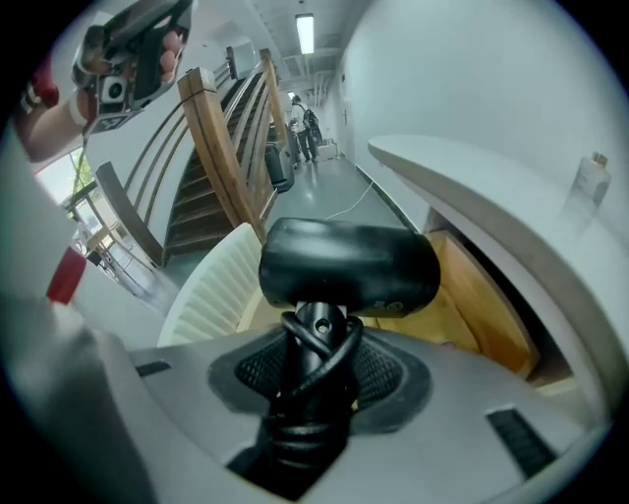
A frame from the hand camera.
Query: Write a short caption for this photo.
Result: A fisheye view of a black barrel-shaped object above an open drawer, with a staircase and a hallway behind.
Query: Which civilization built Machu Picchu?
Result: The Inca
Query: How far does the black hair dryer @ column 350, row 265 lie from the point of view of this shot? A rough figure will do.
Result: Around 9 cm.
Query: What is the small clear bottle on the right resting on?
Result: The white tabletop
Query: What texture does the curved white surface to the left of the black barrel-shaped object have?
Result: It has a ribbed texture with raised parallel ridges.
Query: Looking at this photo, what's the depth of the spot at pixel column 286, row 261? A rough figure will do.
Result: 9 cm.
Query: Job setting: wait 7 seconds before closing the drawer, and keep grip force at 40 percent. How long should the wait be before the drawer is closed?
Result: 7 seconds
